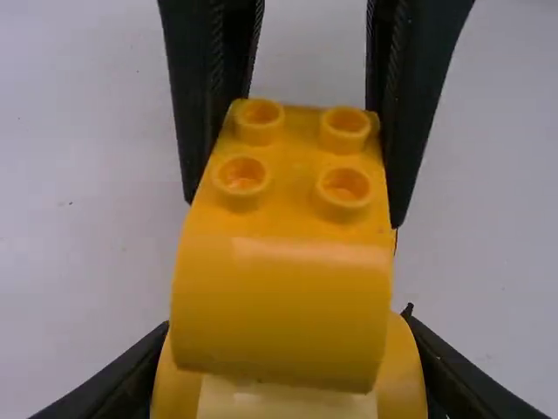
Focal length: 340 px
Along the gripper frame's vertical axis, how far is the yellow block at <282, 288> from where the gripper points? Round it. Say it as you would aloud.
up by four centimetres
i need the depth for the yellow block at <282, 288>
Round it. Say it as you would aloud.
five centimetres
